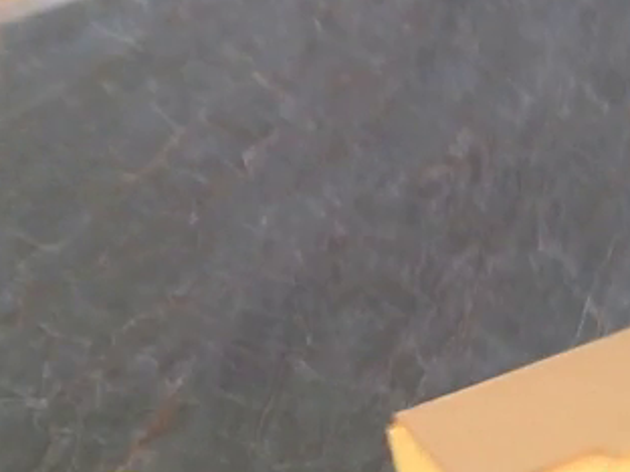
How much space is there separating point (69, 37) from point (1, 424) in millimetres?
236

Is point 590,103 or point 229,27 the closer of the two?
point 229,27

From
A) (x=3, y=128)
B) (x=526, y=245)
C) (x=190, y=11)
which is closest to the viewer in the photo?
(x=3, y=128)

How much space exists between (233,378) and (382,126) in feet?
0.632

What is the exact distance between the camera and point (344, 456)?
1.250 feet

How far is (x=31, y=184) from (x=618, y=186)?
36.2cm

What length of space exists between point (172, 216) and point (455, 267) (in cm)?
16.1

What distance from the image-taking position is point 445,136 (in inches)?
19.82

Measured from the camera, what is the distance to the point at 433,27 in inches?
21.85

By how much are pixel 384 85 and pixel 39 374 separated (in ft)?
0.908

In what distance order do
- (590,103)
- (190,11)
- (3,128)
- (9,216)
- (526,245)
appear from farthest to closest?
(590,103)
(190,11)
(526,245)
(3,128)
(9,216)

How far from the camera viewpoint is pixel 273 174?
458 mm

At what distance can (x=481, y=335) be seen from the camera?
1.420ft

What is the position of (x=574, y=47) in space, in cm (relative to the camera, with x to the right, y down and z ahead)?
(19.3, -14.0, 58.0)

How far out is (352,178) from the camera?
46.9 centimetres

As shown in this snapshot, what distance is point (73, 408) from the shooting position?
1.195ft

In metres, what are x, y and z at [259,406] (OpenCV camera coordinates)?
(-0.026, 0.082, 0.385)

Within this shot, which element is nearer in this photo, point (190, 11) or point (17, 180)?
point (17, 180)

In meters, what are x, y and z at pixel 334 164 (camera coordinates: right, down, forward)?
(0.012, -0.043, 0.471)

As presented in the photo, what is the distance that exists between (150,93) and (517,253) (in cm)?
23.6

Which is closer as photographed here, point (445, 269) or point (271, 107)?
point (445, 269)

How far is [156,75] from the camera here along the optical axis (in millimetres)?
476

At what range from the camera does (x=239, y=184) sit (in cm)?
44.9
